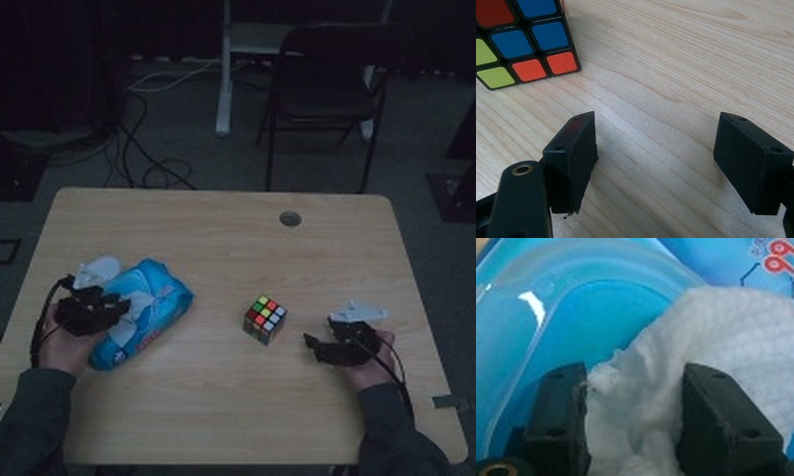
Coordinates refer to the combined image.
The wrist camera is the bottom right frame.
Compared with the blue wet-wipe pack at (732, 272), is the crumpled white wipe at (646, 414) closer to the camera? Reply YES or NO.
YES
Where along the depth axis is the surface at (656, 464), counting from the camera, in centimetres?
9.5cm or so.
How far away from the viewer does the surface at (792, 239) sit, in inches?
Roughly 5.5in.
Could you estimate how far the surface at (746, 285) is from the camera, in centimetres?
Its depth is about 12.9cm.
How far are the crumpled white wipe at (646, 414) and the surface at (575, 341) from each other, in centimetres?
Around 2.7cm, point to point.
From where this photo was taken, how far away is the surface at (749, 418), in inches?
Estimated at 3.2in.
